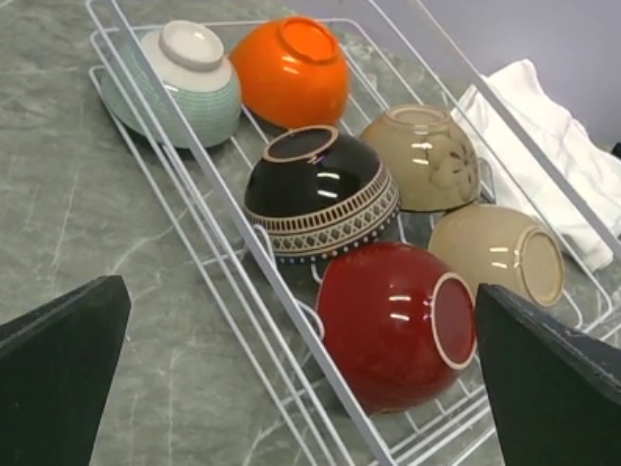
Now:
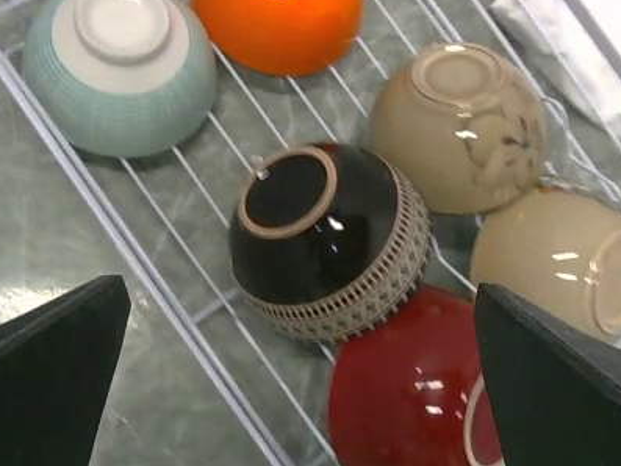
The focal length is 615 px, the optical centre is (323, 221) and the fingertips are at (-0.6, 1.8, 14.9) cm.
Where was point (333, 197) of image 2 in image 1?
[334, 145]
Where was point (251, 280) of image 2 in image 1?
[261, 203]
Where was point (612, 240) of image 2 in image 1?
[528, 231]
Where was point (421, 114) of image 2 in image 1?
[393, 133]
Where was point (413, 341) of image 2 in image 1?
[386, 265]
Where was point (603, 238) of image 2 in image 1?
[521, 230]
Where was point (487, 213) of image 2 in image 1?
[439, 214]
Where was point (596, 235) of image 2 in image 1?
[517, 228]
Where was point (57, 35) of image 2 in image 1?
[144, 45]
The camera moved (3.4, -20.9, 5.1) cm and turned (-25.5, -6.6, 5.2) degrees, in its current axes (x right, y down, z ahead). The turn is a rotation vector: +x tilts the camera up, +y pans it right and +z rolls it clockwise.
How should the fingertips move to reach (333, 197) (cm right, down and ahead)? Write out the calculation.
Same point in image 1: (334, 145)
Lens distortion: small
Without the rotation = (334, 145) rotated by (25.5, 6.6, -5.2) degrees = (392, -178)
Shift in y = -178 − 197 = -375 px
Pixels from centre = -178 − 221 = -399 px
Depth = (focal length × move down − pixels from centre × move ahead) / shift = (615 × (-20.9) − (-399) × 5.1) / (-375) = (-12853.5 − (-2034.9)) / (-375) = -10818.6 / (-375) = 28.8 cm
Right of the camera = (x − centre x) × depth / focal length = (333 − 323) × 28.8 / 615 = 0.5 cm
Down from the camera = (y − centre y) × depth / focal length = (197 − 221) × 28.8 / 615 = -1.1 cm
From the fingertips = (right, down, depth) − fingertips = (0.5, -1.1, 28.8) − (-0.6, 1.8, 14.9) = (1.1, -2.9, 13.9) cm
If I closed now, would that point be between the fingertips? no
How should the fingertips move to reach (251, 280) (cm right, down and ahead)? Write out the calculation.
Same point in image 1: (261, 203)
Lens distortion: small
Without the rotation = (261, 203) rotated by (25.5, 6.6, -5.2) degrees = (315, -90)
Shift in y = -90 − 280 = -370 px
Pixels from centre = -90 − 221 = -311 px
Depth = (focal length × move down − pixels from centre × move ahead) / shift = (615 × (-20.9) − (-311) × 5.1) / (-370) = (-12853.5 − (-1586.1)) / (-370) = -11267.4 / (-370) = 30.5 cm
Right of the camera = (x − centre x) × depth / focal length = (251 − 323) × 30.5 / 615 = -3.6 cm
Down from the camera = (y − centre y) × depth / focal length = (280 − 221) × 30.5 / 615 = 2.9 cm
From the fingertips = (right, down, depth) − fingertips = (-3.6, 2.9, 30.5) − (-0.6, 1.8, 14.9) = (-3.0, 1.1, 15.6) cm
If I closed now, would that point be between the fingertips? no
